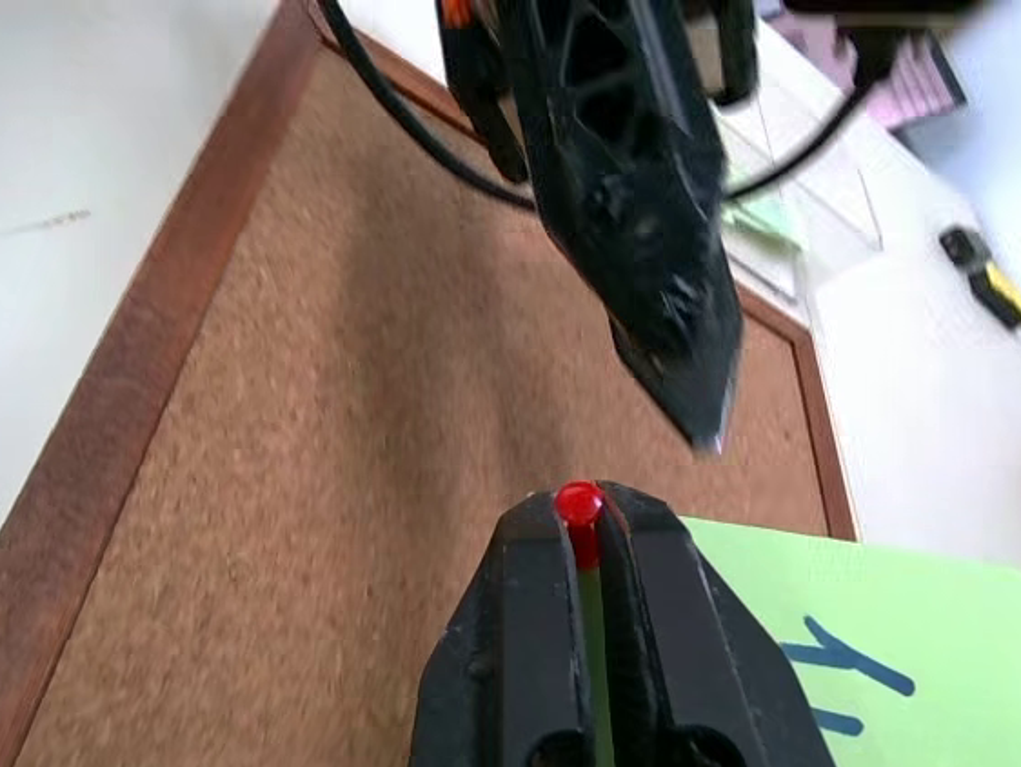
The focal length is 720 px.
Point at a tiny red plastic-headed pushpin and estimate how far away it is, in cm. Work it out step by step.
Pixel: (580, 498)
Opposite edges: (579, 482), (579, 569)
Size in the image = 569 - 482 = 87 px
Physical size ≈ 1.1 cm
Depth = focal length * physical size / size in the image = 720 * 1.1 / 87 = 9.1 cm
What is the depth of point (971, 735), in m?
0.106
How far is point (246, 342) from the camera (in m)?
0.178
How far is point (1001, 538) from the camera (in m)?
0.431
